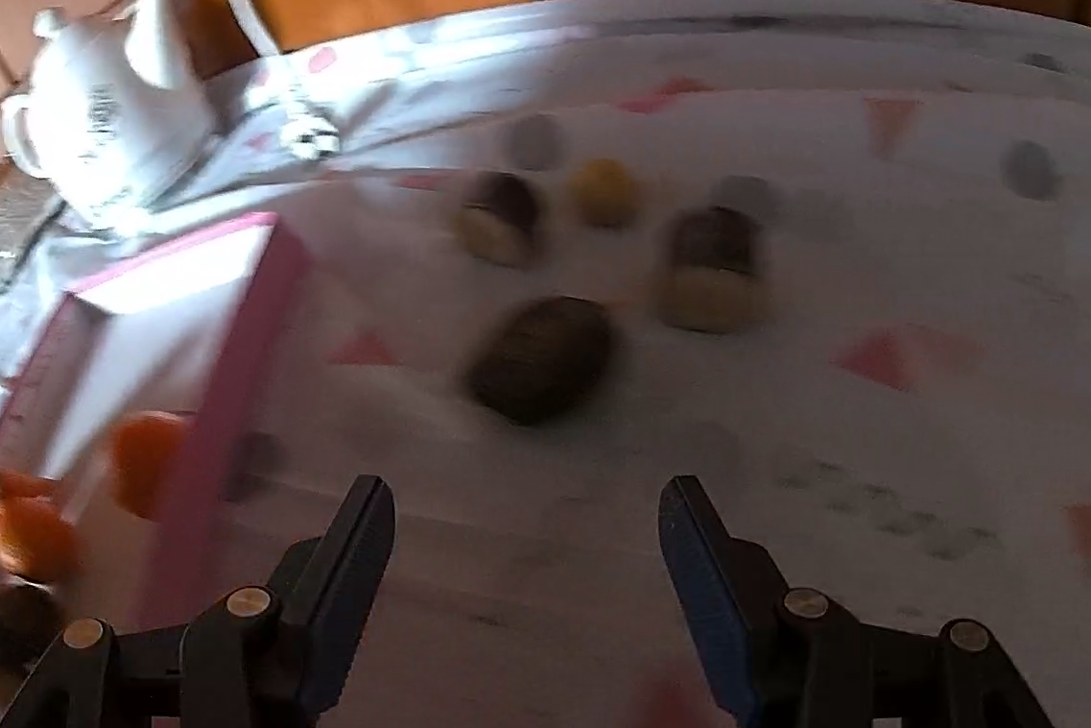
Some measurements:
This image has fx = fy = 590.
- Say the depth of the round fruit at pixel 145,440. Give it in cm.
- About 16.8 centimetres from the camera.
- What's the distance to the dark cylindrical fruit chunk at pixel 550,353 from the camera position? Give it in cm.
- Looks like 16.8 centimetres.
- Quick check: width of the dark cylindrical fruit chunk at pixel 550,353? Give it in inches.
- Best guess: 1.7 inches.
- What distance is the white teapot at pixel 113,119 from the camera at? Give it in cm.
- I'd estimate 33.7 centimetres.
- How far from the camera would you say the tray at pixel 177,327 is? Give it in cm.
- The depth is 26.6 centimetres.
